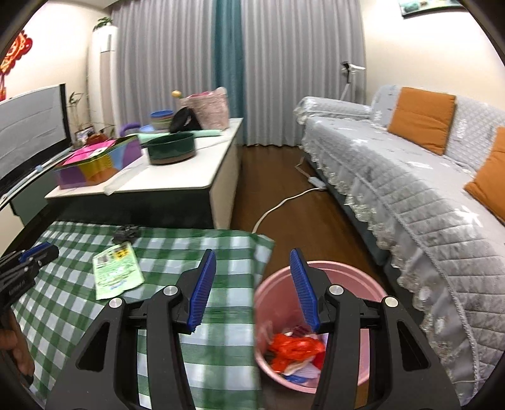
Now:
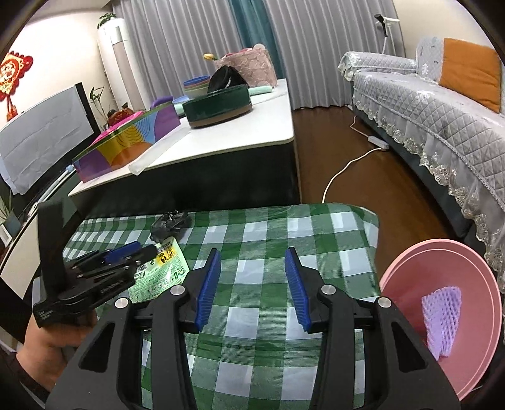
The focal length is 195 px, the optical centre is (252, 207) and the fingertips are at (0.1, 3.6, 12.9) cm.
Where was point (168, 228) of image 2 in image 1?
[125, 236]
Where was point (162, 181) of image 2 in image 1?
[123, 201]
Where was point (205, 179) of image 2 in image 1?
[154, 205]
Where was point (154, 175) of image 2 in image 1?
[119, 197]
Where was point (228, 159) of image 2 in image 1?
[170, 194]
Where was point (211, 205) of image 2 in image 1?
[156, 223]
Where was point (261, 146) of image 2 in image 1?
[191, 189]
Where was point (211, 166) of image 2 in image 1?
[158, 197]
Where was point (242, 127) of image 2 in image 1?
[183, 171]
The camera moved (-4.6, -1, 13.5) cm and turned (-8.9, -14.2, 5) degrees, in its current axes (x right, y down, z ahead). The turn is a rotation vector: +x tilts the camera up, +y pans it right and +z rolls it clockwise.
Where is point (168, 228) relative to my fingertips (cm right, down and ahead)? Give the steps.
In image 1: (125, 236)
Lens distortion: too large to triangulate
Depth by eye ≈ 27.3 cm
Right of the camera ≈ -12.6 cm
Down from the camera ≈ 3.2 cm
From the fingertips = (right, down, depth) - fingertips = (-12.6, 3.2, 27.3) - (0.1, 3.6, 12.9) = (-12.7, -0.4, 14.4) cm
Between the fingers? no
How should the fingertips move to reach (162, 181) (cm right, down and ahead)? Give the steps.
In image 1: (123, 201)
Lens distortion: too large to triangulate
Depth by eye ≈ 27.5 cm
Right of the camera ≈ -13.9 cm
Down from the camera ≈ -4.0 cm
From the fingertips = (right, down, depth) - fingertips = (-13.9, -4.0, 27.5) - (0.1, 3.6, 12.9) = (-14.0, -7.6, 14.6) cm
Between the fingers? no
